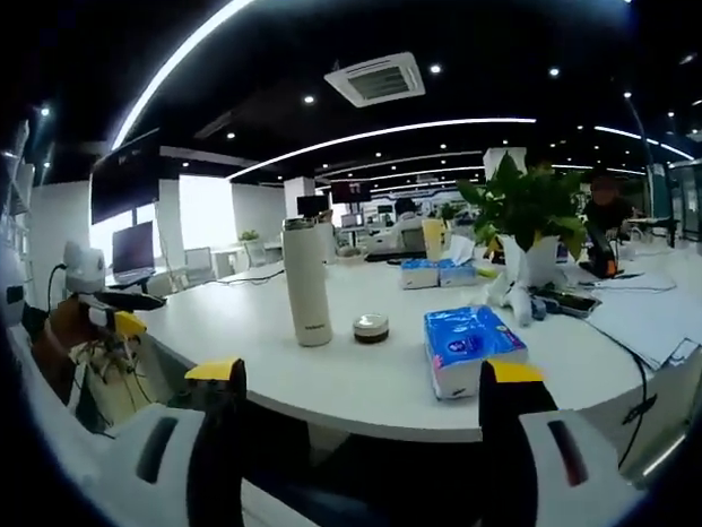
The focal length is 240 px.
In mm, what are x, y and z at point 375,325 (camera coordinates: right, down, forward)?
(40, 100, 376)

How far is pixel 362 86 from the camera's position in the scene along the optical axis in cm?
226.4

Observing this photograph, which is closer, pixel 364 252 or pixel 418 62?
pixel 364 252

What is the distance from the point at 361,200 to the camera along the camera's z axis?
3.527 m

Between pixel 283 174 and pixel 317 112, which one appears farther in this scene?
pixel 283 174

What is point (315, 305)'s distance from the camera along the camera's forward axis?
37.9 cm

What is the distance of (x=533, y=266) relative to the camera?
0.440 m

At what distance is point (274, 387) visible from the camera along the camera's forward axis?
11.10 inches

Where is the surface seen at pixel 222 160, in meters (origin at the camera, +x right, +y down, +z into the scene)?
(-2.836, -2.218, 4.293)

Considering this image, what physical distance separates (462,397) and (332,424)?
0.485ft

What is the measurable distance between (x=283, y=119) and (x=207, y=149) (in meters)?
1.709

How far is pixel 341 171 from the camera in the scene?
6013 millimetres

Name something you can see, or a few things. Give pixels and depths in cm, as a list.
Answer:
- white pot (531, 264): 43.9 cm

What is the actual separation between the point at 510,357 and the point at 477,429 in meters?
0.081

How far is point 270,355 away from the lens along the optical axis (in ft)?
1.206

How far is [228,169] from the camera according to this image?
5217 mm

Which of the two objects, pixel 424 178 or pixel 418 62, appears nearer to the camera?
pixel 418 62

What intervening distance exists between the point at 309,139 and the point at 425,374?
507.8 cm
